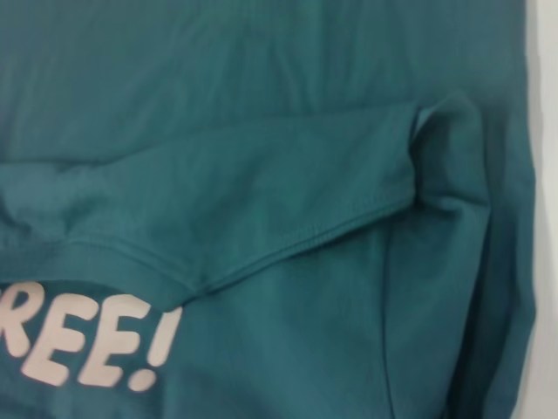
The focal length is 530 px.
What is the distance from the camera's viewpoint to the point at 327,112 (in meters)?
0.296

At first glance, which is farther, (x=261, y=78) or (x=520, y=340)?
(x=261, y=78)

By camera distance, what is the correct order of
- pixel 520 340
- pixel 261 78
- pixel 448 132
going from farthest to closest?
pixel 261 78, pixel 448 132, pixel 520 340

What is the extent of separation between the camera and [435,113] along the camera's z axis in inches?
10.45

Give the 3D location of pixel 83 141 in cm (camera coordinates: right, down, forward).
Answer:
(-14.0, -4.9, 37.1)

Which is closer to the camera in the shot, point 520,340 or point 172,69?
point 520,340

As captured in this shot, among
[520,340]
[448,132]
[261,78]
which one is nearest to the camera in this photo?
[520,340]

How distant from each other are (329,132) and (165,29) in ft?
0.538

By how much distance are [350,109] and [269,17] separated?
91 mm

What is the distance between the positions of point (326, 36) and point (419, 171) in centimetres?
10.4

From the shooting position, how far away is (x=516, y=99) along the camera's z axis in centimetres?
25.8

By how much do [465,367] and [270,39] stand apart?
0.217 meters

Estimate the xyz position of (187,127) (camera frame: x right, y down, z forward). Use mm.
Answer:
(-61, -53, 335)

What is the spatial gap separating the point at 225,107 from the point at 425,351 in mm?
185

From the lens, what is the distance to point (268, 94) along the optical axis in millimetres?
317

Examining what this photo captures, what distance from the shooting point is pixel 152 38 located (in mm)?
375

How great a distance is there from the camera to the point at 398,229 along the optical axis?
26.4 centimetres

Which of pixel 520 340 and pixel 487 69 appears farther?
pixel 487 69

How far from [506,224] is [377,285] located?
0.066m

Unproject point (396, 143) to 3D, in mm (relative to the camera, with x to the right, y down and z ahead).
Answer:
(56, -34, 263)

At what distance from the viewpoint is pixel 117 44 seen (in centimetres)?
39.0

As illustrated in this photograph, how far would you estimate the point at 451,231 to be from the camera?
252 millimetres

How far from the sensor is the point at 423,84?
280mm
